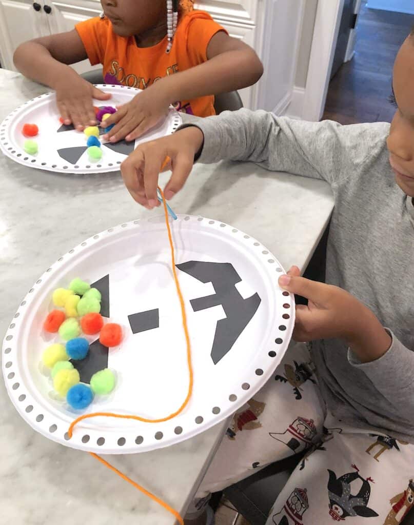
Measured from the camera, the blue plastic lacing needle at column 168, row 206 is 23.0 in away.
